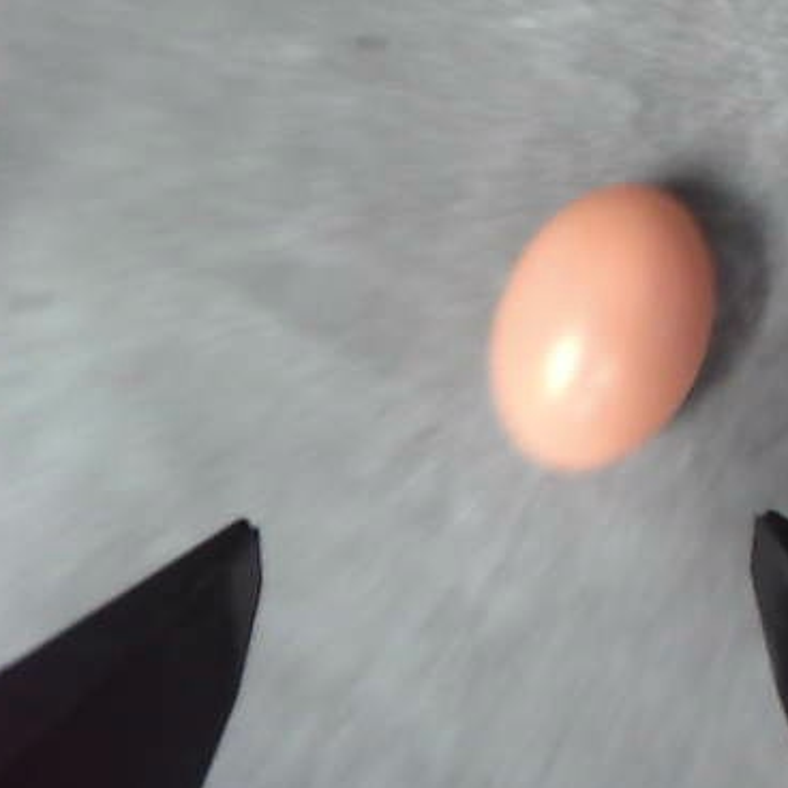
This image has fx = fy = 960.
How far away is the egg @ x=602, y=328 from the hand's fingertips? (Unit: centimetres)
about 7.2cm

